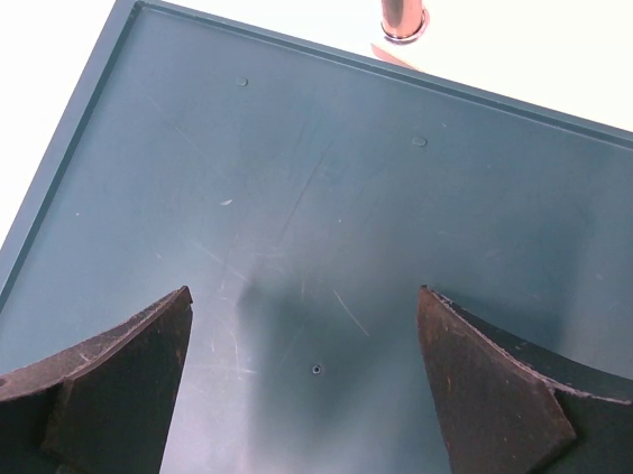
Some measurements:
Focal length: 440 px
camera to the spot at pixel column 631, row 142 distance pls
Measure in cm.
14.0 centimeters
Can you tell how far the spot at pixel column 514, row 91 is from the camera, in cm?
24.5 centimeters
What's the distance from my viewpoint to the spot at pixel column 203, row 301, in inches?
6.9 inches
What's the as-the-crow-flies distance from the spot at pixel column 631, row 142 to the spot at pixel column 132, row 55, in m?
0.205 meters
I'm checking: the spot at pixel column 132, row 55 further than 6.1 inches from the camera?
yep
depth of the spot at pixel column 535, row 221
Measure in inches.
5.7 inches
